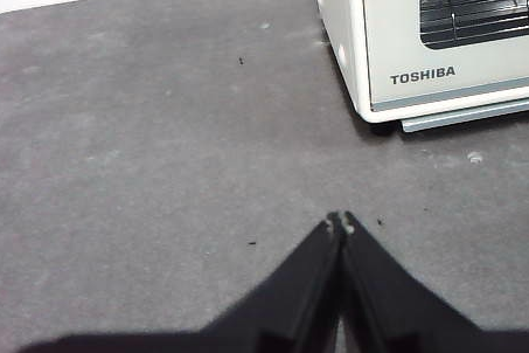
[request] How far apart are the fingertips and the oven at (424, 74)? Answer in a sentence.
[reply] The oven at (424, 74) is located 22.4 cm from the end effector's fingertips.
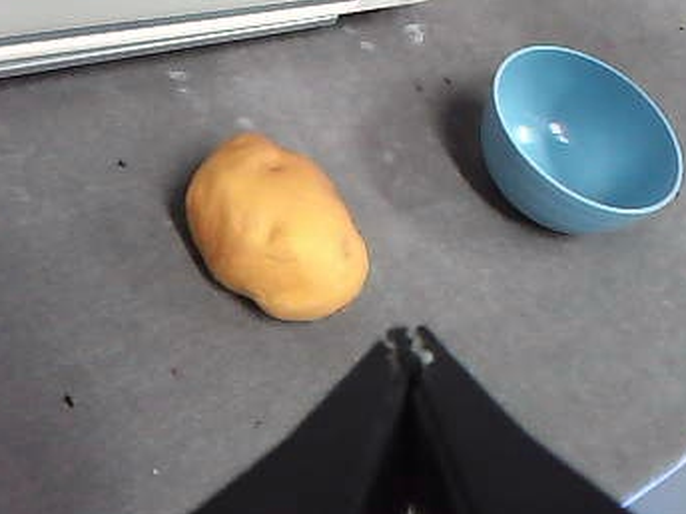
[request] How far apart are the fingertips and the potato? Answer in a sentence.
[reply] The potato is located 27.6 cm from the end effector's fingertips.
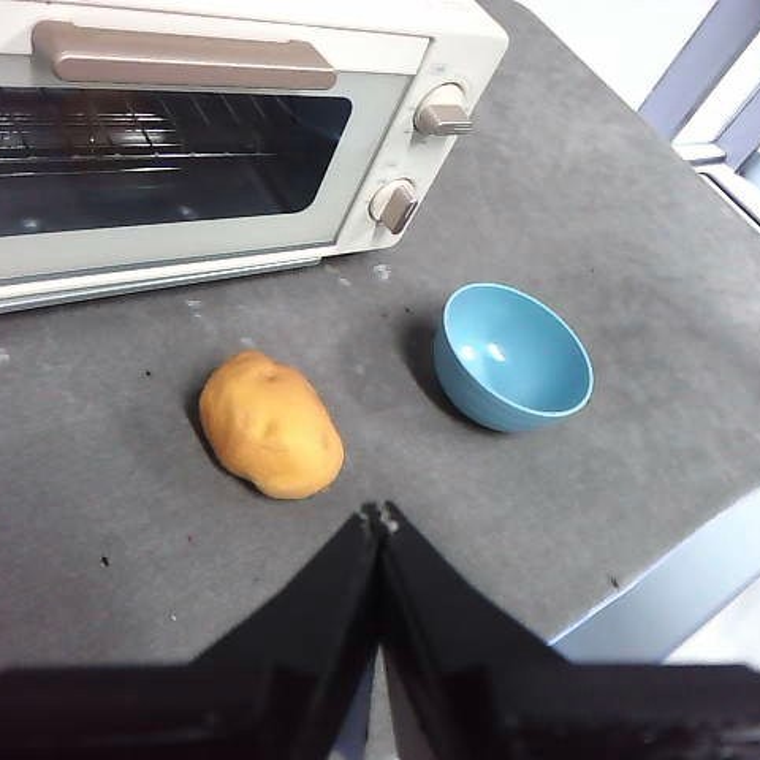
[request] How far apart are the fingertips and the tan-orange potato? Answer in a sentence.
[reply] The tan-orange potato is located 27.8 cm from the end effector's fingertips.
